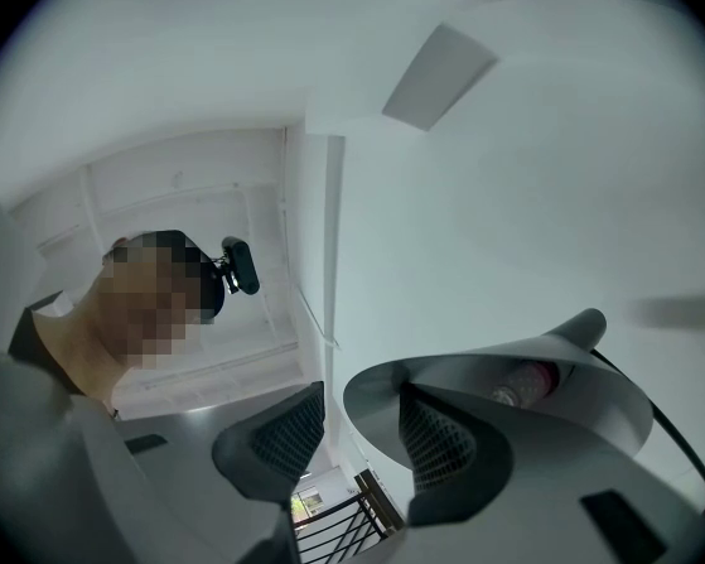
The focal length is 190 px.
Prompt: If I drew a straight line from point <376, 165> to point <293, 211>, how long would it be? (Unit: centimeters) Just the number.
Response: 96.9

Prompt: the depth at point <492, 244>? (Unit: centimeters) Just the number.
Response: 29.8

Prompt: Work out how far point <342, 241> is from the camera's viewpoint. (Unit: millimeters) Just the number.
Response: 867

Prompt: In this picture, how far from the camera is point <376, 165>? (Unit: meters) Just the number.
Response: 0.546

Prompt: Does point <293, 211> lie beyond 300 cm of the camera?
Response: no

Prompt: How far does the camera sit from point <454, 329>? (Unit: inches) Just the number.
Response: 16.1

